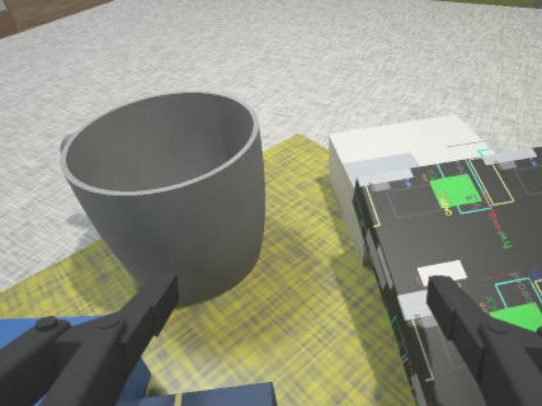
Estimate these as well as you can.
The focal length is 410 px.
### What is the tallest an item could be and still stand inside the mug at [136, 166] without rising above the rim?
approx. 7.8 cm

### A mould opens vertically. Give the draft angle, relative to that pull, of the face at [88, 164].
approx. 1°

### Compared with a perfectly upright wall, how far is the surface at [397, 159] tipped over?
approx. 90°

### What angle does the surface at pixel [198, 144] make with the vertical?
approx. 4°

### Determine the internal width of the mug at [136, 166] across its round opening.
approx. 8.5 cm

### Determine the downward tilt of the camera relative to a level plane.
approx. 40°

